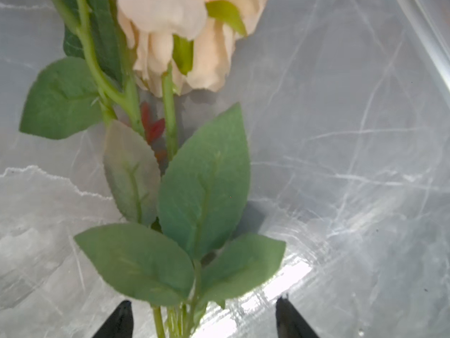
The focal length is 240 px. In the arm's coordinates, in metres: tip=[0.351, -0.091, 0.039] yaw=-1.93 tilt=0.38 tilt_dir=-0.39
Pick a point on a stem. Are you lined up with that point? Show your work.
Stem: pixel (168, 99)
Going straight down, the gripper lands at: (206, 309)
Gap right in the picture ≈ -0.016 m
Gap up in the picture ≈ 0.077 m
Picture right, in the arm's axes = (cos(yaw), sin(yaw)) = (cos(-1.93), sin(-1.93)) = (-0.352, -0.936)
Picture up, in the arm's axes = (-sin(yaw), cos(yaw)) = (0.936, -0.352)
Move = gap right × picture right + gap up × picture up = -0.016 × (-0.352, -0.936) + 0.077 × (0.936, -0.352) = (0.078, -0.012) m
Goal = tip + move = (0.351, -0.091) + (0.078, -0.012) = (0.429, -0.103) m
Length of the move = √(0.078² + (-0.012)²) = 0.079 m
Lined up (within 0.02 m)? 0.079 ≥ 0.02, so no
